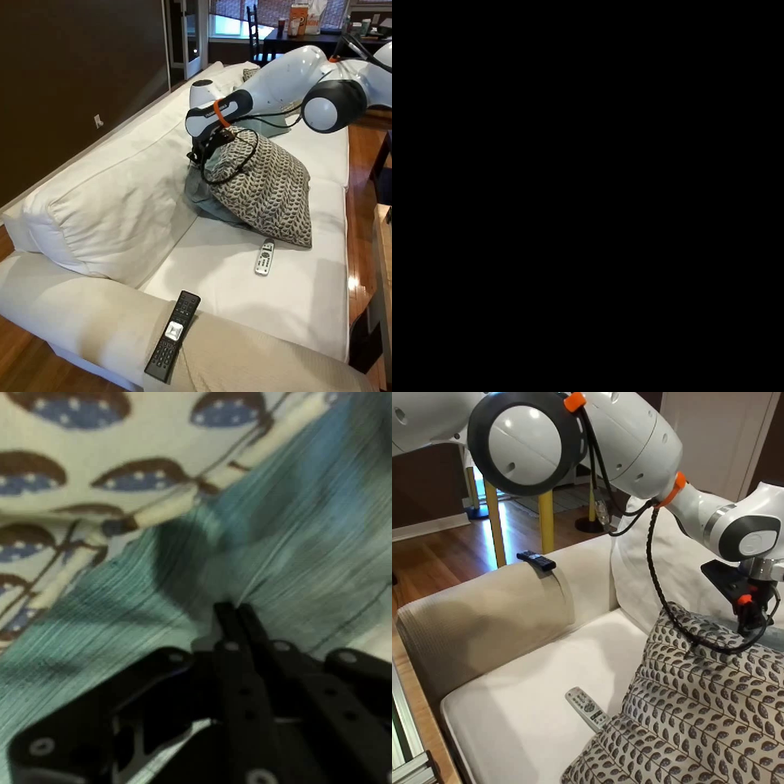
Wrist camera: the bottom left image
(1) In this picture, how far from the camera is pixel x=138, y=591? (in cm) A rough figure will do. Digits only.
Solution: 16
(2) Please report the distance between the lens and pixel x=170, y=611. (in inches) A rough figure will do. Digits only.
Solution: 6
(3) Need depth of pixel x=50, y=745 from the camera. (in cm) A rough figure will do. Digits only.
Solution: 8
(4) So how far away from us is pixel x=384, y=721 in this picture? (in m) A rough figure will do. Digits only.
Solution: 0.11
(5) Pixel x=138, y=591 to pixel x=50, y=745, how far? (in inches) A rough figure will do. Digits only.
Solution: 3
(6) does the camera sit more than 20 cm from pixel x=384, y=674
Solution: no
